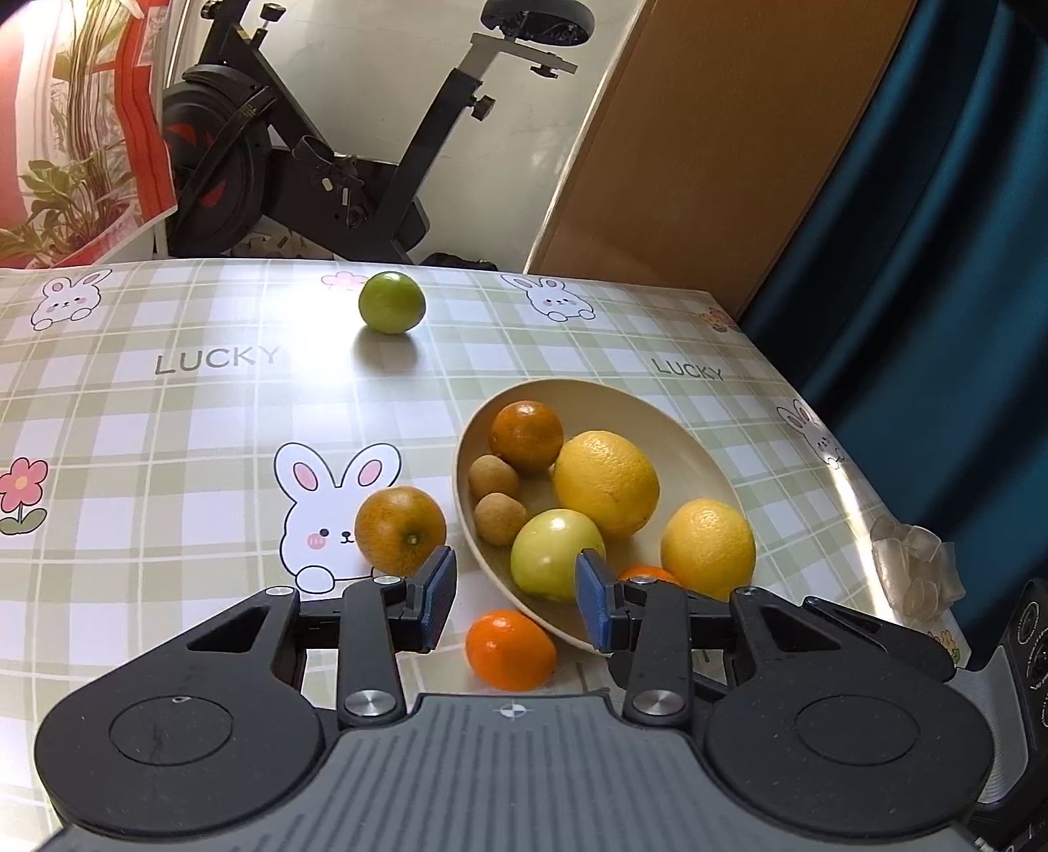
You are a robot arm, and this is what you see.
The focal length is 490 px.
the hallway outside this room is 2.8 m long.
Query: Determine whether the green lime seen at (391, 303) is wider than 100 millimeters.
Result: no
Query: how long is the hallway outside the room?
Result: 2.8 m long
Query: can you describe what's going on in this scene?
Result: a black and grey gripper is reaching over a table covered with a checked, bunny-print cloth. there's a pale round dish holding several fruits, with a few more fruits sitting loose on the table. behind the table there's an exercise bike, a brown panel and a blue-green curtain.
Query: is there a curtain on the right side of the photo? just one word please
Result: yes
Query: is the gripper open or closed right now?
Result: it's open, with a gap between its two fingers.
